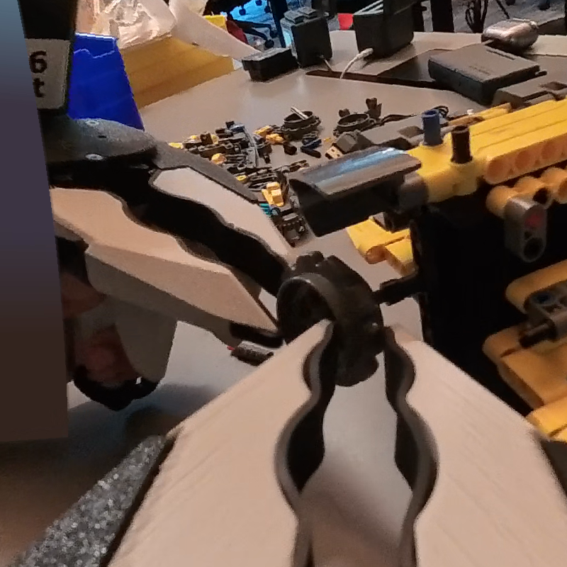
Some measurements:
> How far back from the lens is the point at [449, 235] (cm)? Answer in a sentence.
The z-distance from the camera to the point at [449, 235] is 15.6 centimeters.
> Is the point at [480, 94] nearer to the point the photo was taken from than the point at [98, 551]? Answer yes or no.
No.
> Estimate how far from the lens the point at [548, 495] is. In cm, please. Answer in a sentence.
The distance between the lens and the point at [548, 495] is 7.5 centimeters.
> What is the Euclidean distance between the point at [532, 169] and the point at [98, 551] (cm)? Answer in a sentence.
In the real scene, the point at [532, 169] and the point at [98, 551] are separated by 13.3 centimeters, point to point.
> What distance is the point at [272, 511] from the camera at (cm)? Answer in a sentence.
The camera is separated from the point at [272, 511] by 7.8 centimeters.
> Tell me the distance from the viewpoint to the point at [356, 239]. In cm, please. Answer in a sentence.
In camera coordinates, the point at [356, 239] has a depth of 20.2 centimeters.
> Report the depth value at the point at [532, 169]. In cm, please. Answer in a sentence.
In camera coordinates, the point at [532, 169] has a depth of 14.8 centimeters.
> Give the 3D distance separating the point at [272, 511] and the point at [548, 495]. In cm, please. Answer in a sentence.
A straight line from the point at [272, 511] to the point at [548, 495] would be 4.0 centimeters long.
